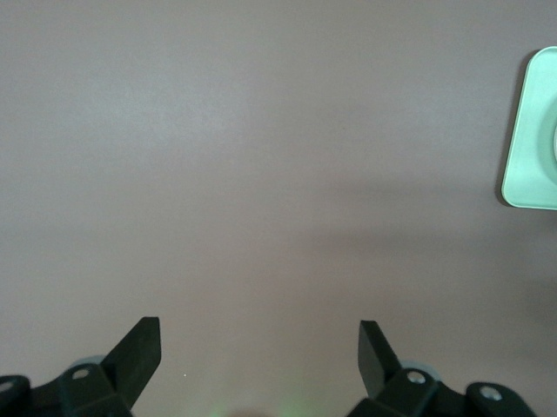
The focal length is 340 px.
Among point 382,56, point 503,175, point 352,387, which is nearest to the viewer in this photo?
point 382,56

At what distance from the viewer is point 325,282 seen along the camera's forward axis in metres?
0.63

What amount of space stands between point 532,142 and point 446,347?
0.41 metres

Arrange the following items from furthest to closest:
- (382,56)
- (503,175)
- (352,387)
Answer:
(352,387)
(503,175)
(382,56)

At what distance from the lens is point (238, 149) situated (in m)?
0.58

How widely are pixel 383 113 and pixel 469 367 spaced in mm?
522

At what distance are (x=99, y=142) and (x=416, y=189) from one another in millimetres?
560

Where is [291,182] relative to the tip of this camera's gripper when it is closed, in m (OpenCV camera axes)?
(0.029, -0.115, 0.429)

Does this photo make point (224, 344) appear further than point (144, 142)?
Yes

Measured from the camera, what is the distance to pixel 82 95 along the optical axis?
565 mm

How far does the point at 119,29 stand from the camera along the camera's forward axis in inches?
21.49

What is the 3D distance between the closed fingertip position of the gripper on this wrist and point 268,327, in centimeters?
50.5

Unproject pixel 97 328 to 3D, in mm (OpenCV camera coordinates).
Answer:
(-353, 225, 645)

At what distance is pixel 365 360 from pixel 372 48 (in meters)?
0.54

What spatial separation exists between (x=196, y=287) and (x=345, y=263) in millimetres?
282

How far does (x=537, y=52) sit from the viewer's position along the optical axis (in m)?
0.55

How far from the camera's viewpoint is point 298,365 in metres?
0.66

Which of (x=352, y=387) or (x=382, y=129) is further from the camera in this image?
(x=352, y=387)

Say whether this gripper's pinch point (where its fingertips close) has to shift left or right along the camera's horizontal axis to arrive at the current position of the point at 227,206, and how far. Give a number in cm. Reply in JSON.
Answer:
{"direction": "left", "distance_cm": 8.5}

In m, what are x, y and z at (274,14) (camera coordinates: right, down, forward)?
(-0.011, -0.321, 0.542)

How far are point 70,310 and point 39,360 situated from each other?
12.7 centimetres

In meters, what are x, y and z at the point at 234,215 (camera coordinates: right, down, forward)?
(-0.083, 0.007, 0.604)

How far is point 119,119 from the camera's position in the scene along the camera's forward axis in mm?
573

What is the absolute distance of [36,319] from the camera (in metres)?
0.64

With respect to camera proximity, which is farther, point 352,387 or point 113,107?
point 352,387

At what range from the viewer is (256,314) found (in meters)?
0.64

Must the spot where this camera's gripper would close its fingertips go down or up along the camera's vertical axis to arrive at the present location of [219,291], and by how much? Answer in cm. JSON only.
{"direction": "down", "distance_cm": 8.6}
